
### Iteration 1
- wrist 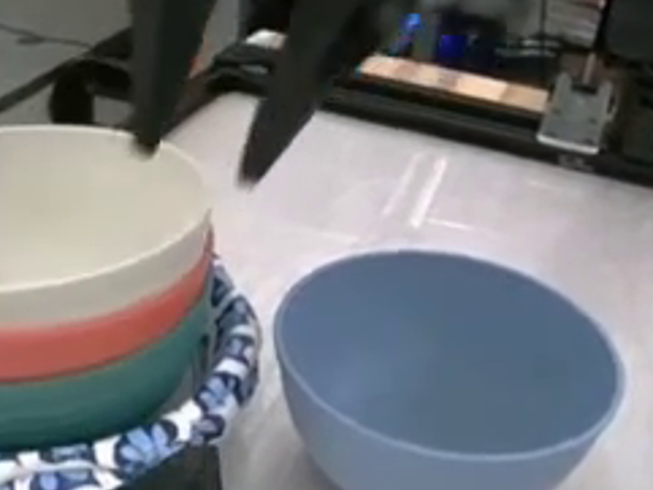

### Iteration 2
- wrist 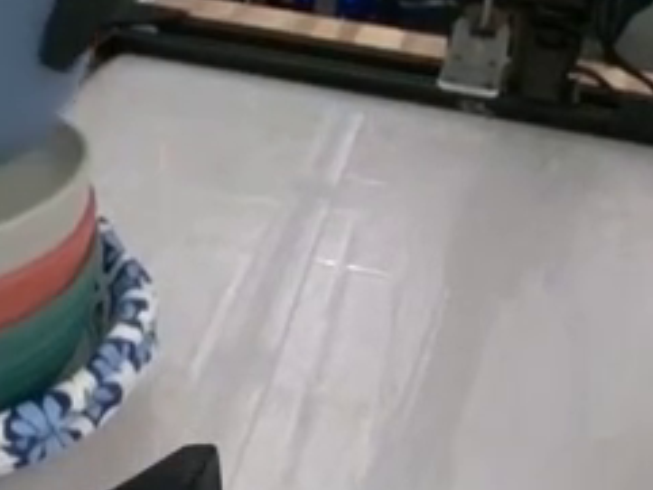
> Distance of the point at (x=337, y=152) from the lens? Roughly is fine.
~668 mm
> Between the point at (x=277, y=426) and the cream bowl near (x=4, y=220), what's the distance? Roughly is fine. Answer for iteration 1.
~162 mm
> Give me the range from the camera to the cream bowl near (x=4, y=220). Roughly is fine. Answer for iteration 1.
~415 mm
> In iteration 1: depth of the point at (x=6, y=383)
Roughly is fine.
~312 mm
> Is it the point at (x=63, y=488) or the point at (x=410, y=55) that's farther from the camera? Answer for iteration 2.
the point at (x=410, y=55)
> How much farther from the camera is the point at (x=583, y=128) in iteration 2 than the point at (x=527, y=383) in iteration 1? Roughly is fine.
320 mm
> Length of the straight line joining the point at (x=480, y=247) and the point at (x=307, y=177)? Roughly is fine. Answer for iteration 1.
~147 mm
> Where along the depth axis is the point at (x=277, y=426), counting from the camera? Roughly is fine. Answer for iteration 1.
~434 mm
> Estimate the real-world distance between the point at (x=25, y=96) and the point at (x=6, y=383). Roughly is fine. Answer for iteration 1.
~2661 mm
